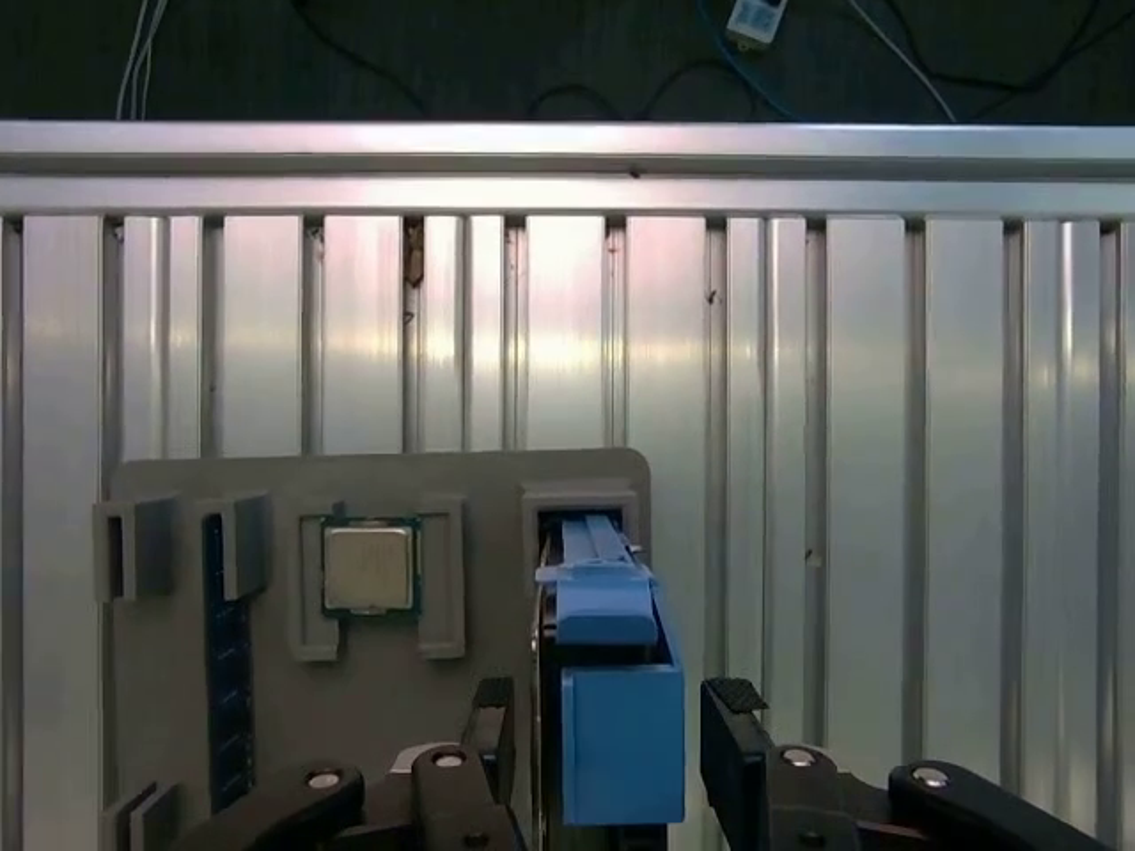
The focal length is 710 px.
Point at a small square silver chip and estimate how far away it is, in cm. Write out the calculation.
Location: (367, 554)
Endpoints: (368, 522), (368, 612)
Apparent size = 612 - 522 = 90 px
Physical size ≈ 3.3 cm
Distance = focal length × physical size / apparent size = 710 × 3.3 / 90 = 26.0 cm
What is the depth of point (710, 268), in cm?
28.2
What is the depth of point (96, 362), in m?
0.276
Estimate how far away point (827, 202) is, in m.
0.278
